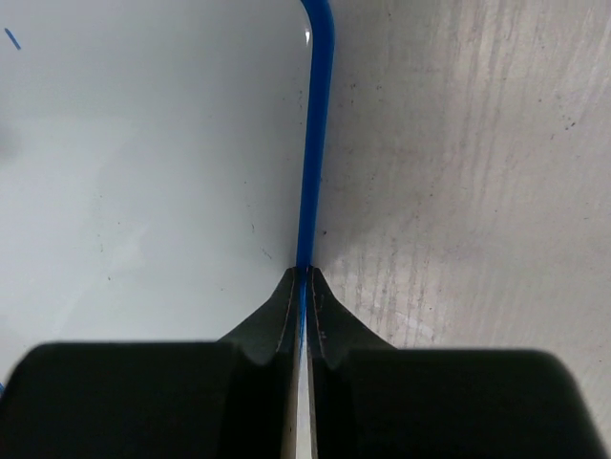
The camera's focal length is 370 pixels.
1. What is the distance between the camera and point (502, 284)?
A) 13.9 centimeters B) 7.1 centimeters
A
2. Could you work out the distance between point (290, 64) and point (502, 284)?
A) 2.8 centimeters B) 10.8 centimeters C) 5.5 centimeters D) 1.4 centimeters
B
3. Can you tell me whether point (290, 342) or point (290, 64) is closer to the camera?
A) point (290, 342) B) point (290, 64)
A
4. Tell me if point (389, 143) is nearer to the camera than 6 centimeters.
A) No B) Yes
A
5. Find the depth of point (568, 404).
3.1 centimeters
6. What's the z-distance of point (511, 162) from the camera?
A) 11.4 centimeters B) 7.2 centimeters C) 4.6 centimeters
A
